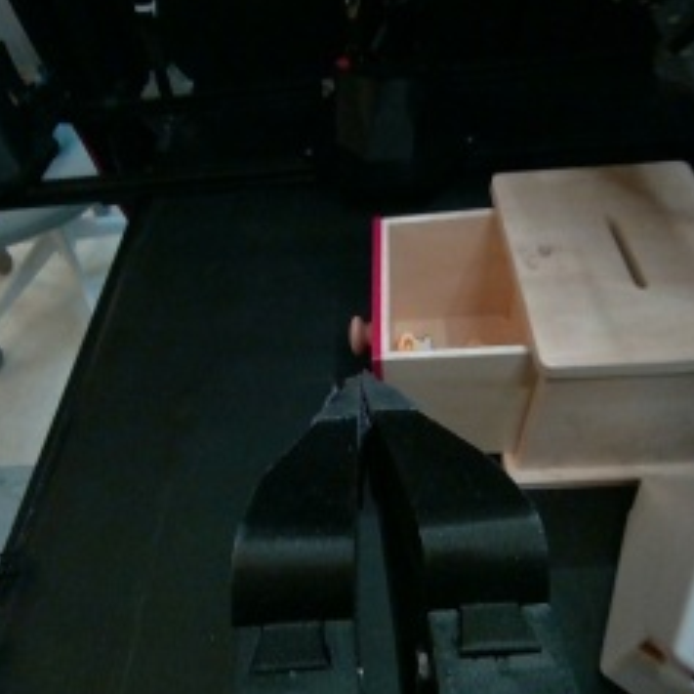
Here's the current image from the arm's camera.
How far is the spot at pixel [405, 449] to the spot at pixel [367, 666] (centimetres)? Roughly 24.6 cm.
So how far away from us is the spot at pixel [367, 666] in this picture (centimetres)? Roughly 30.1 cm.
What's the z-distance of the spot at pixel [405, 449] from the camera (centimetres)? Roughly 9.9 cm.
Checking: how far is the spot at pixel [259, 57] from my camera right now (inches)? Roughly 25.9 in.
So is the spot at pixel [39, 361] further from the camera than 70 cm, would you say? Yes.
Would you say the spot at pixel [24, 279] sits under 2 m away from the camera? Yes.
